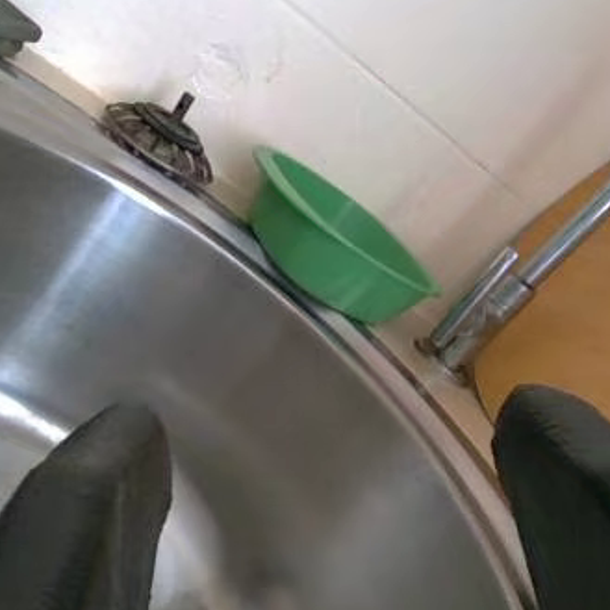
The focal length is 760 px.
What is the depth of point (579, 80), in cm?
52.0
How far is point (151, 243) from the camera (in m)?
0.416
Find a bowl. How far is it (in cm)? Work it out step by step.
Position in the image: (323, 240)
Endpoints: (261, 189), (405, 309)
Span in the image = √((405 - 261)² + (309 - 189)²) = 187 px
Physical span ≈ 11.4 cm
Distance = focal length × physical span / span in the image = 760 × 11.4 / 187 = 46.3 cm
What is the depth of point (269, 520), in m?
0.426
